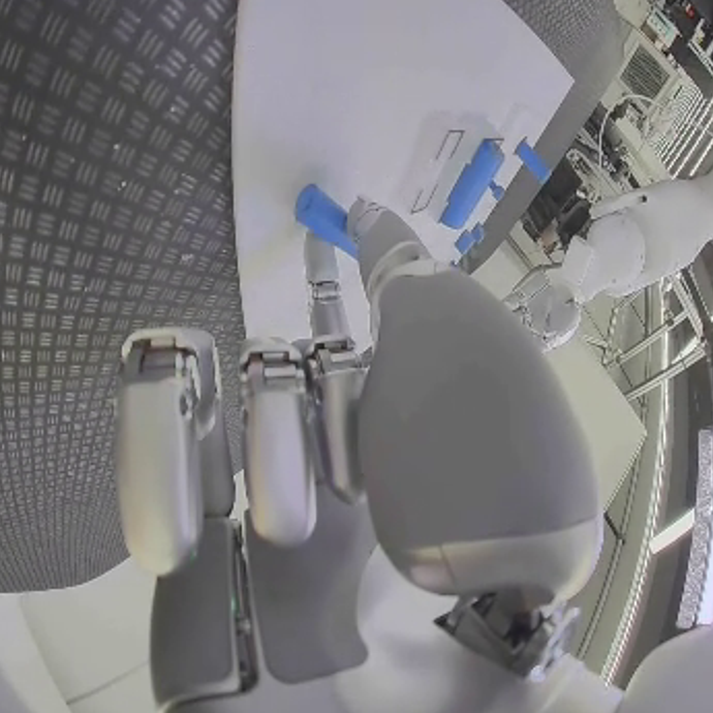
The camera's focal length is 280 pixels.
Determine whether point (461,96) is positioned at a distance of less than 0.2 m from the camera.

yes

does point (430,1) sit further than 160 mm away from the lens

no

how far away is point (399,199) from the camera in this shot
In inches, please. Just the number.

6.9

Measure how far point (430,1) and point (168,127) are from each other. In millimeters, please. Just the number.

109

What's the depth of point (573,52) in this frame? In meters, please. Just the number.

0.157

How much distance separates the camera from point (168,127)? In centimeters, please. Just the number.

6.4

